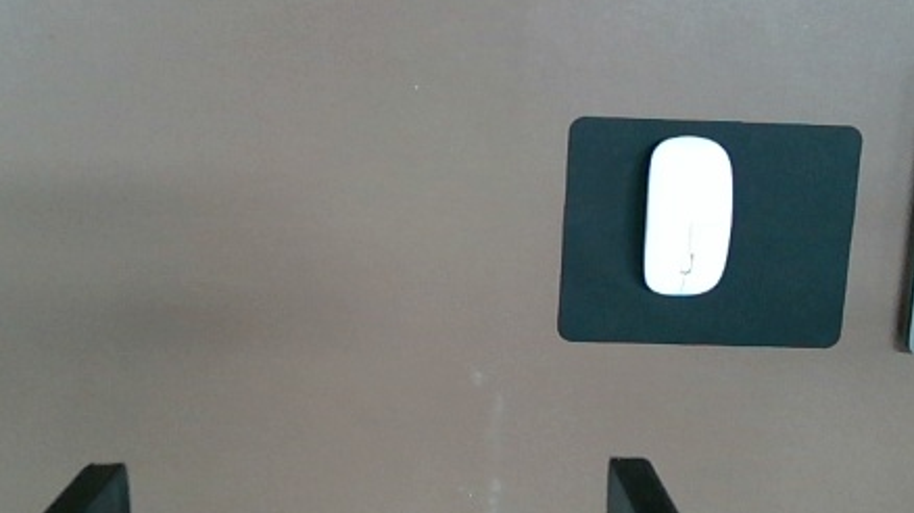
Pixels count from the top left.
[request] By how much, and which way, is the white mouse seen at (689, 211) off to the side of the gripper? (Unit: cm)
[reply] right: 19
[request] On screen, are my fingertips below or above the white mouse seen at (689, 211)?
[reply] below
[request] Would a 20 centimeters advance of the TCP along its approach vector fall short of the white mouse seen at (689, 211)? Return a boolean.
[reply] true
